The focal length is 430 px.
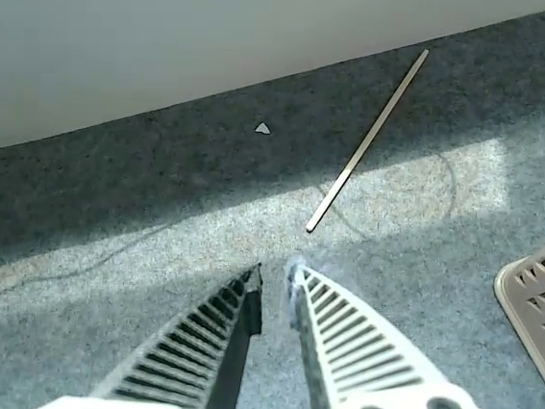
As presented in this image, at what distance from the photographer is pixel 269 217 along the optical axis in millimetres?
325

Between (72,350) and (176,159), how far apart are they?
0.158m

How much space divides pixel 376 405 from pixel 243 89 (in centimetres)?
33.4

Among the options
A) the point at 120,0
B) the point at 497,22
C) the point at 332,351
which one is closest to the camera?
the point at 332,351

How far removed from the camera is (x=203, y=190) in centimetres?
34.0

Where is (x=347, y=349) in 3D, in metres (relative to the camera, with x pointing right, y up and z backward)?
(0.016, -0.031, -0.093)

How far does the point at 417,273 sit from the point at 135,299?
19.9cm

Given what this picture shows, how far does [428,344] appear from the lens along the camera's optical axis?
278mm

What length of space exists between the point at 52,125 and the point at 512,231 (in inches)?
14.44

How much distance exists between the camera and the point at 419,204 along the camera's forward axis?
318 mm

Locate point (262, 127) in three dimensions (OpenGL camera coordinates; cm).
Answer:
(-0.8, 6.3, -35.8)

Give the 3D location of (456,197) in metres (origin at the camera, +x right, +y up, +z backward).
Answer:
(0.135, 0.005, -0.317)

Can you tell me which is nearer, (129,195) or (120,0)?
(120,0)

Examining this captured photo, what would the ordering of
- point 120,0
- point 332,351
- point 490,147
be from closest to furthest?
point 332,351 < point 120,0 < point 490,147

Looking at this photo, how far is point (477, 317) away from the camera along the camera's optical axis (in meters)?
0.282

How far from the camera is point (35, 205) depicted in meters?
0.349

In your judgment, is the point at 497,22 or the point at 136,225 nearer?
the point at 136,225

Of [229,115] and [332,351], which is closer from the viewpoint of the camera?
[332,351]

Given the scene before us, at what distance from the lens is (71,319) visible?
1.015ft

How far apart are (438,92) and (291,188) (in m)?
0.147

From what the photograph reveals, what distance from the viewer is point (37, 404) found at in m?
0.288

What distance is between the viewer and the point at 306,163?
341 millimetres

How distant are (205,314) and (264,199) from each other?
22.4 centimetres
